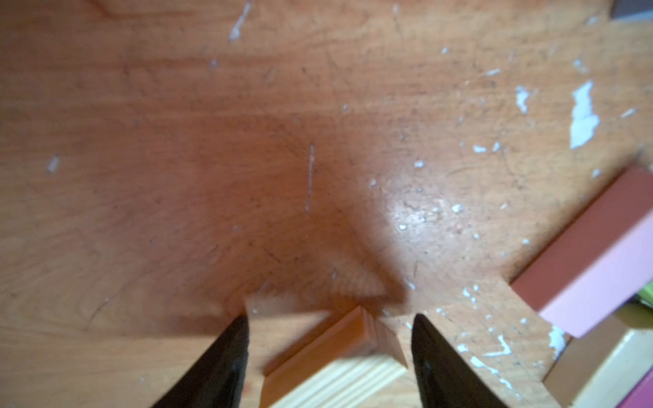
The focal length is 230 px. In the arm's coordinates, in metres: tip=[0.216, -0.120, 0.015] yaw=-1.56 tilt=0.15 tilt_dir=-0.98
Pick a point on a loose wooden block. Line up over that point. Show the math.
Loose wooden block: pixel (335, 356)
Spot straight below the gripper: (330, 326)
Offset right in the picture ≈ 0.001 m
Offset up in the picture ≈ -0.002 m
Picture right, in the arm's axes = (cos(yaw), sin(yaw)) = (cos(-1.56), sin(-1.56)) = (0.011, -1.000)
Picture up, in the arm's axes = (-sin(yaw), cos(yaw)) = (1.000, 0.011)
Move = offset right × picture right + offset up × picture up = 0.001 × (0.011, -1.000) + (-0.002) × (1.000, 0.011) = (-0.002, -0.001) m
Goal = tip + move = (0.216, -0.120) + (-0.002, -0.001) = (0.214, -0.121) m
Distance to move = √((-0.002)² + (-0.001)²) = 0.002 m
Already lined up (within 0.02 m)? 0.002 < 0.02, so yes
